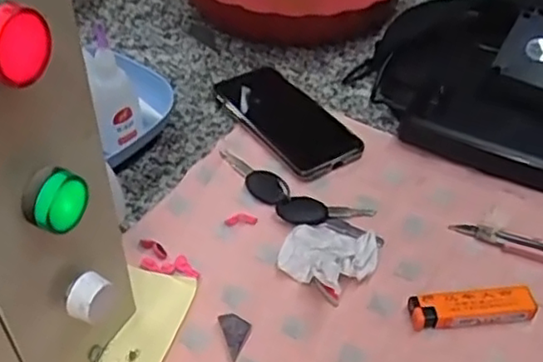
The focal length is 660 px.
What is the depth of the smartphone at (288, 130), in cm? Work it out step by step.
Opposite edges: (231, 77), (340, 167)
True span parallel to the image plane ~ 11.9 cm
Span in the image = sqrt((340 - 231)**2 + (167 - 77)**2) = 141 px
Depth = focal length * true span / span in the image = 660 * 11.9 / 141 = 55.7 cm
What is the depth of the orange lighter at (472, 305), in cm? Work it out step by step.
Opposite edges: (408, 314), (536, 301)
True span parallel to the image plane ~ 8.4 cm
Span in the image = sqrt((536 - 408)**2 + (314 - 301)**2) = 129 px
Depth = focal length * true span / span in the image = 660 * 8.4 / 129 = 43.0 cm
